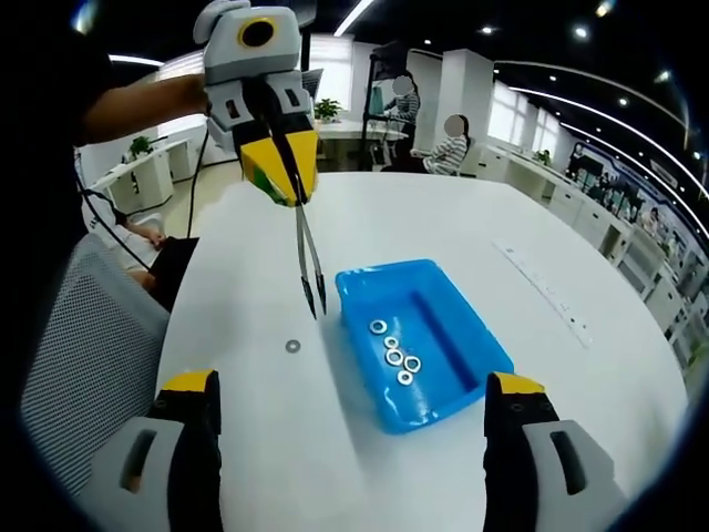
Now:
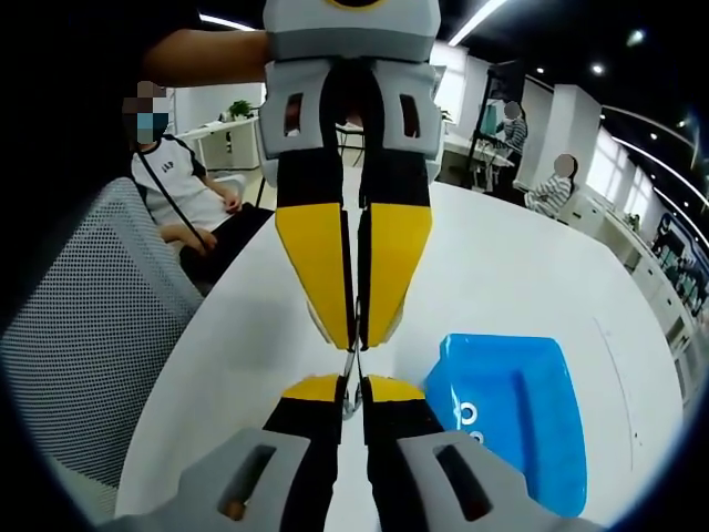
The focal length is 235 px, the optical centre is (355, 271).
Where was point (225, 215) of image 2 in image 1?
[155, 253]
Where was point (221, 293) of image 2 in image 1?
[181, 304]
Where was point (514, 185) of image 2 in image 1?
[412, 154]
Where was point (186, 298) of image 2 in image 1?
[157, 317]
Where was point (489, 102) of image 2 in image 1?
[374, 84]
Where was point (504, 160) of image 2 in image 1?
[398, 133]
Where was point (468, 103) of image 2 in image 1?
[356, 88]
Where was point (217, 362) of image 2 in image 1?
[196, 350]
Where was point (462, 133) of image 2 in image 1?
[354, 117]
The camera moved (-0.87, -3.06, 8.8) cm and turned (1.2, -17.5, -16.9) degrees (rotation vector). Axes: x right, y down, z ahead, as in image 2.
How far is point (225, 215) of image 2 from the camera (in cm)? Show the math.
In image 1: (155, 253)
Lens distortion: too large to triangulate
Depth ~ 70.4 cm
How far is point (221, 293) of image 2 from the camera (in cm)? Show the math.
In image 1: (181, 304)
Lens distortion: too large to triangulate
Depth ~ 22.1 cm
